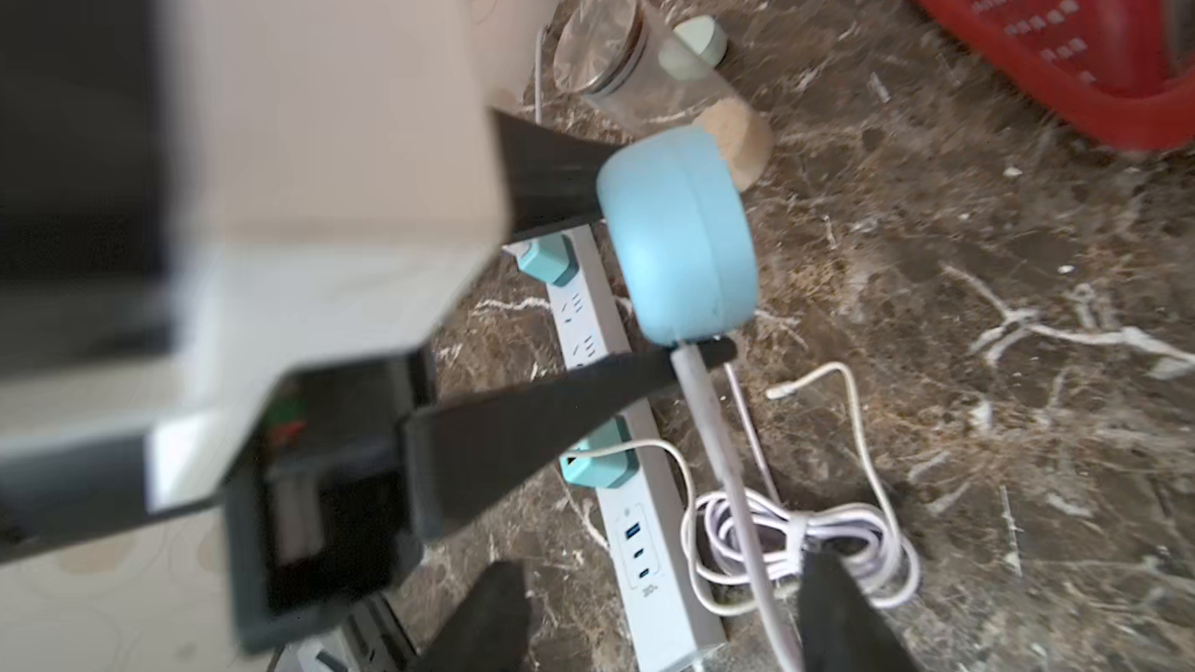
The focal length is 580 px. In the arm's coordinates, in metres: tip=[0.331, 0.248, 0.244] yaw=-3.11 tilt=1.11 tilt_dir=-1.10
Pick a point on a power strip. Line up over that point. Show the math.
Power strip: at (677, 629)
Spot straight below the gripper: (1011, 588)
Error right in the image ≈ -0.165 m
Error up in the image ≈ -0.020 m
Image right, in the arm's axes = (cos(yaw), sin(yaw)) = (cos(-3.11), sin(-3.11)) = (-1.000, -0.032)
Image up, in the arm's axes = (-sin(yaw), cos(yaw)) = (0.032, -1.000)
Move = error right · image right + error up · image up = -0.165 · (-1.000, -0.032) + (-0.020) · (0.032, -1.000) = (0.164, 0.025) m
Goal = tip + move = (0.331, 0.248) + (0.164, 0.025) = (0.495, 0.273) m
Distance to move = √(0.164² + 0.025²) = 0.166 m
Lined up already (within 0.02 m)? 0.166 ≥ 0.02, so no
